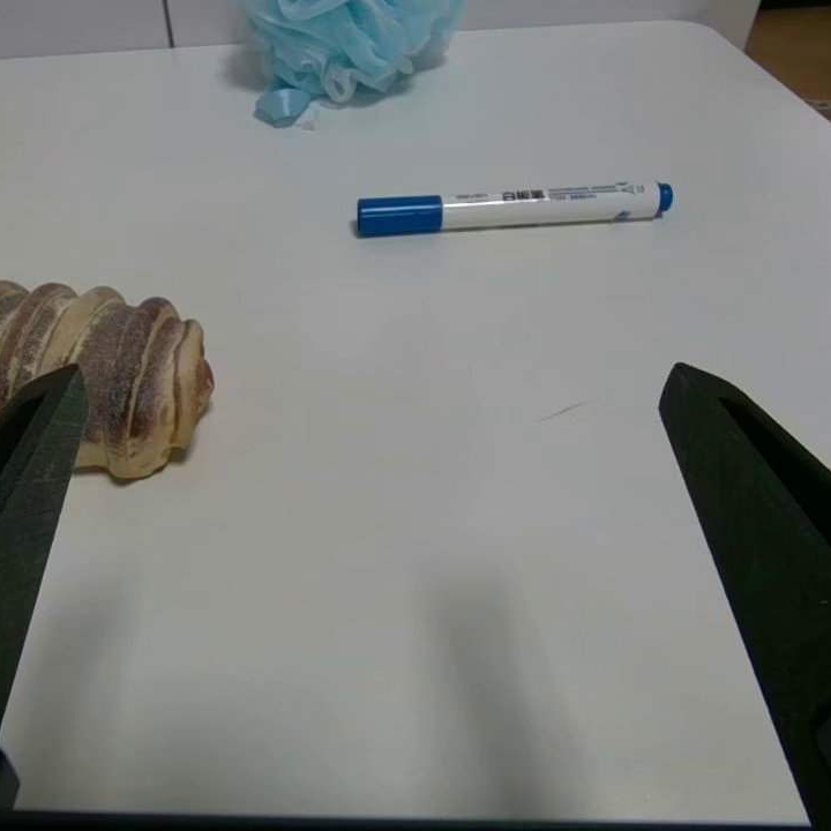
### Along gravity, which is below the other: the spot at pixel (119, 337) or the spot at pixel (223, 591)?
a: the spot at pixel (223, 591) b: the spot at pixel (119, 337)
a

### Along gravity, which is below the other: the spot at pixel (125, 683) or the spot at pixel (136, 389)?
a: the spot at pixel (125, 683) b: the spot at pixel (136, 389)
a

